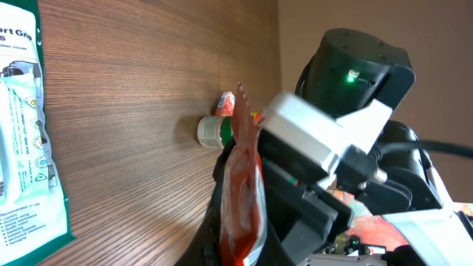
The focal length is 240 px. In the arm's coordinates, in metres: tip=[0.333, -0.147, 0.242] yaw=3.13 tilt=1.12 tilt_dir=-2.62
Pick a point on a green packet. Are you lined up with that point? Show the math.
Green packet: at (35, 222)
Going straight down, the gripper lands at: (11, 173)
Error right in the image: about 0.029 m
Error up in the image: about -0.057 m
Image right, in the arm's axes = (cos(yaw), sin(yaw)) = (cos(3.13), sin(3.13)) = (-1.000, 0.012)
Image up, in the arm's axes = (-sin(yaw), cos(yaw)) = (-0.012, -1.000)
Move = error right * image right + error up * image up = 0.029 * (-1.000, 0.012) + (-0.057) * (-0.012, -1.000) = (-0.028, 0.057) m
Target = tip + move = (0.333, -0.147) + (-0.028, 0.057) = (0.305, -0.090) m
Length of the move = sqrt((-0.028)^2 + 0.057^2) = 0.064 m
Lined up (within 0.02 m)? 0.064 >= 0.02, so no
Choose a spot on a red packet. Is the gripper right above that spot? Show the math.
Red packet: at (244, 217)
Going straight down, the gripper lands at: (11, 173)
Error right in the image: about -0.019 m, ignoring height (the point only appears right of the landing spot because of the viewpoint)
Error up in the image: about 0.008 m, ignoring height (the point only appears below the landing spot because of the viewpoint)
Image right, in the arm's axes = (cos(yaw), sin(yaw)) = (cos(3.13), sin(3.13)) = (-1.000, 0.012)
Image up, in the arm's axes = (-sin(yaw), cos(yaw)) = (-0.012, -1.000)
Move = error right * image right + error up * image up = -0.019 * (-1.000, 0.012) + 0.008 * (-0.012, -1.000) = (0.019, -0.008) m
Target = tip + move = (0.333, -0.147) + (0.019, -0.008) = (0.352, -0.155) m
Length of the move = sqrt(0.019^2 + (-0.008)^2) = 0.021 m
Lined up (within 0.02 m)? 0.021 >= 0.02, so no
